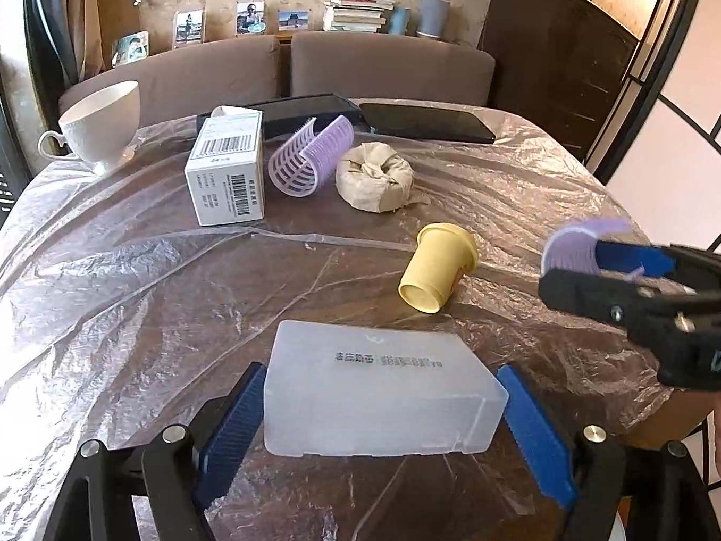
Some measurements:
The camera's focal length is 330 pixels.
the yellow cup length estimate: 2 in.
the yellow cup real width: 1 in.
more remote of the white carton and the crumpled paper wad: The crumpled paper wad.
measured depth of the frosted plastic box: 3 in.
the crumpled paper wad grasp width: 2 in.
